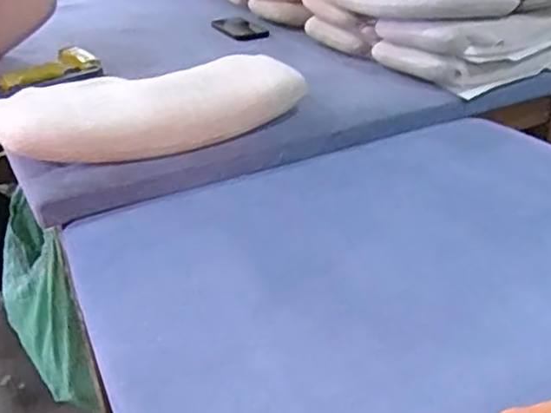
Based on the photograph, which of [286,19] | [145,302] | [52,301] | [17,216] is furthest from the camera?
[286,19]

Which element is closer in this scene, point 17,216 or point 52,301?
point 52,301

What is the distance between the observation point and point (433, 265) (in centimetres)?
69.8

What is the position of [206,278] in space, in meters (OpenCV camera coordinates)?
(-0.075, 0.078, 0.714)

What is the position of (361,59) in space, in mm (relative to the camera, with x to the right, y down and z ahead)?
(164, -281, 1246)

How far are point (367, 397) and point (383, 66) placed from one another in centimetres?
77.5

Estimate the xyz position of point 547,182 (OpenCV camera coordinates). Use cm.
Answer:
(37.8, -3.3, 90.0)

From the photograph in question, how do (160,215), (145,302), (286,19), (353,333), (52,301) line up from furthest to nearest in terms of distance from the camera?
1. (286,19)
2. (52,301)
3. (160,215)
4. (145,302)
5. (353,333)

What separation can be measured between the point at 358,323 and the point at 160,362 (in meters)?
0.193

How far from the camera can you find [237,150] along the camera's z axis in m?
0.960

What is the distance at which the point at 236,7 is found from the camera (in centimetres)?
162.4

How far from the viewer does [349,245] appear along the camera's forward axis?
73.6 centimetres

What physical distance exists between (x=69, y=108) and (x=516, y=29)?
2.381ft

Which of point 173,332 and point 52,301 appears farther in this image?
point 52,301

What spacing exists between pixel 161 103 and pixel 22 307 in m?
0.474

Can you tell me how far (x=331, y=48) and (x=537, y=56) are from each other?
0.395m

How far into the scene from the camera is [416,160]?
95.3 cm

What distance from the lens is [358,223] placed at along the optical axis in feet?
2.529

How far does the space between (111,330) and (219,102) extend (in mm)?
409

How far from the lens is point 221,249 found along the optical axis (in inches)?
29.65

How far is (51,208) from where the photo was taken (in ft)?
2.816

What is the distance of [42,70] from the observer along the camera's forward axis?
119.6 centimetres

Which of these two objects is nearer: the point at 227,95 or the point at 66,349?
the point at 227,95
